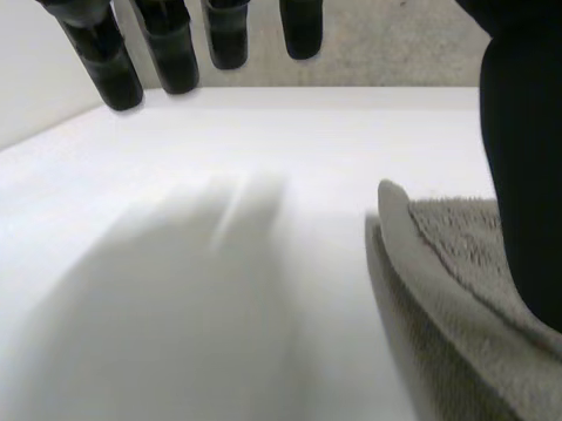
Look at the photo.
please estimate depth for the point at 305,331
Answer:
Approximately 16.5 cm.
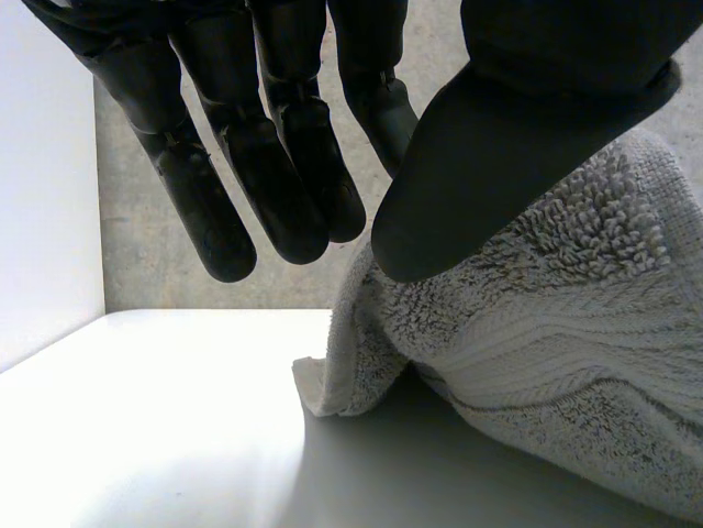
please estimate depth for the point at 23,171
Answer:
Approximately 58.8 cm.
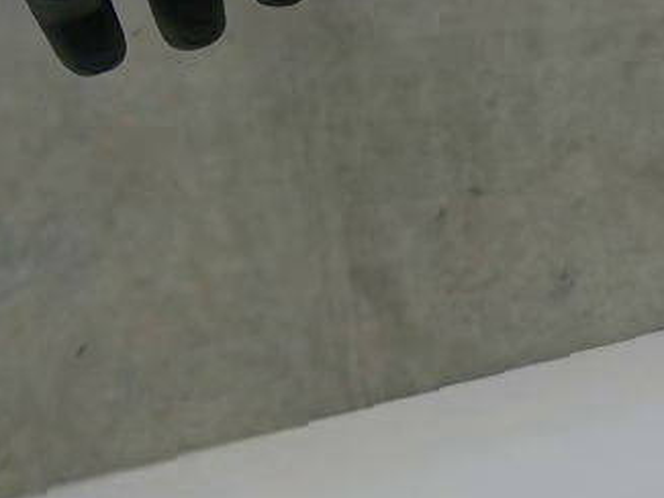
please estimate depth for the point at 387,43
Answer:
Approximately 68.5 cm.
